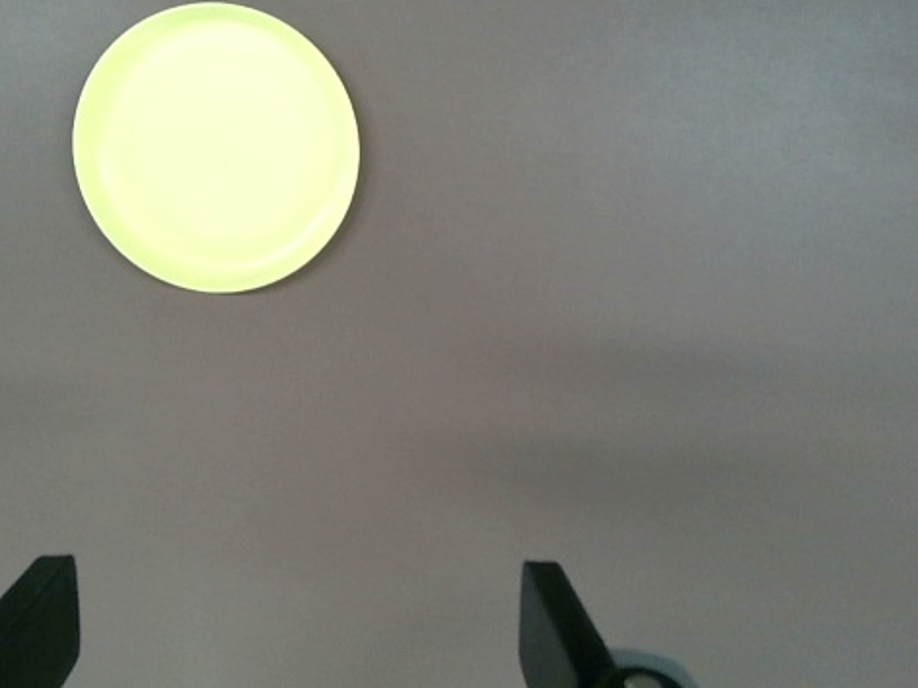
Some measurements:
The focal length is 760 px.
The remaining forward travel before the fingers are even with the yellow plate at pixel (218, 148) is 35.4 centimetres.
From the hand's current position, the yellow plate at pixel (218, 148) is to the left.
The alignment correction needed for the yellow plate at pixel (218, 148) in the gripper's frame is 7.8 centimetres left and 12.5 centimetres up.
